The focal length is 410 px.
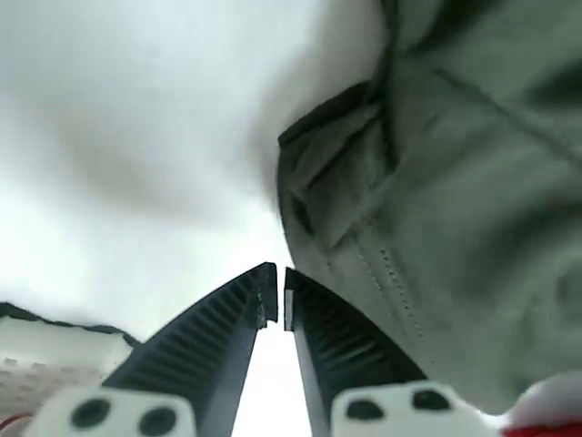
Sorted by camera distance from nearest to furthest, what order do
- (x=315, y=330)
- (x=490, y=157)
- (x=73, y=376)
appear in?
(x=315, y=330), (x=490, y=157), (x=73, y=376)

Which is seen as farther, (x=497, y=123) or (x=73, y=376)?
(x=73, y=376)

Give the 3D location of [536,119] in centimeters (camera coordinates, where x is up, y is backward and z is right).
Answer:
(2.8, -11.8, 6.8)

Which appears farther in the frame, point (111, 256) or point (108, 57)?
point (111, 256)

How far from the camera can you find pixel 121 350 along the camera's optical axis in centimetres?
15.8

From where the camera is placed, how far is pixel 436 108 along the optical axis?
11.8cm

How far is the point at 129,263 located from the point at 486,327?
0.419 feet

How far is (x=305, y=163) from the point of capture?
0.409 feet

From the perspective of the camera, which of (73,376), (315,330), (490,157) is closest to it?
(315,330)

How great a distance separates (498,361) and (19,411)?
0.184 m

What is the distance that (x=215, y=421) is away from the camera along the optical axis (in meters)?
0.084

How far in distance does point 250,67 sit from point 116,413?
0.290 ft

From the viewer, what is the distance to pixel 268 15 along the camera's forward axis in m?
0.107

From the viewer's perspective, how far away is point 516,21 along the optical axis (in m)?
0.105

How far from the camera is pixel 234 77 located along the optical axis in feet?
0.377

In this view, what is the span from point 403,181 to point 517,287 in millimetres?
55

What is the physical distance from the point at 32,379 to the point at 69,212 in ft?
0.217

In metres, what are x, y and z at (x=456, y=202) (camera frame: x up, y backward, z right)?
(0.005, -0.128, 0.049)

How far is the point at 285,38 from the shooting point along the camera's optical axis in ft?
0.360

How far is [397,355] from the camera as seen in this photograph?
3.58 inches

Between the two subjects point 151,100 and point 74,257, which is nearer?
point 151,100

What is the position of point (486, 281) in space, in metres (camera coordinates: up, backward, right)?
(-0.021, -0.138, 0.063)
